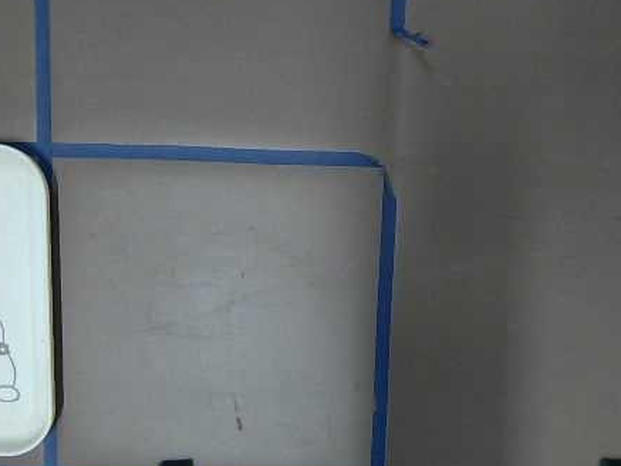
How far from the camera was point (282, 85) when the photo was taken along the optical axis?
17.77 inches

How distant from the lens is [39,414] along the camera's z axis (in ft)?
1.604

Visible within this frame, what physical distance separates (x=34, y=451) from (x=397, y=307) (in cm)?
28.6

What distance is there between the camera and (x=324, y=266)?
1.523ft

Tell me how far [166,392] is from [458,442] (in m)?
0.214

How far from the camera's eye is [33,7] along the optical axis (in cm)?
45.7

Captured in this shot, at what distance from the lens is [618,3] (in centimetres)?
42.9

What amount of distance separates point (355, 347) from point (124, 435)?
18.2cm

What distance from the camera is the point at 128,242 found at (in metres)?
0.472

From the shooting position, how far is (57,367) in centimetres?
48.7

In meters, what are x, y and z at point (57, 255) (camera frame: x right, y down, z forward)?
(-0.178, 0.016, 0.477)

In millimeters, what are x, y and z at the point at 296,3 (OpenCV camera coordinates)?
(-9, -154, 444)

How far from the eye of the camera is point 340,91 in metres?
0.449

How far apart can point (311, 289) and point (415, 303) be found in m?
0.074

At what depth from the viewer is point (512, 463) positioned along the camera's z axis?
0.472 meters

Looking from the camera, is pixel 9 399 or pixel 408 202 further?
pixel 9 399

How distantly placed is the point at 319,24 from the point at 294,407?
26.9 cm

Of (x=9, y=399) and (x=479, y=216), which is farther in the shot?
(x=9, y=399)

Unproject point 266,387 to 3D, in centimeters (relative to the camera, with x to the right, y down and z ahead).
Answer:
(-3.2, 11.1, 47.8)

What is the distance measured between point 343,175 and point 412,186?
0.049 m

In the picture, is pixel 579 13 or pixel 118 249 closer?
pixel 579 13
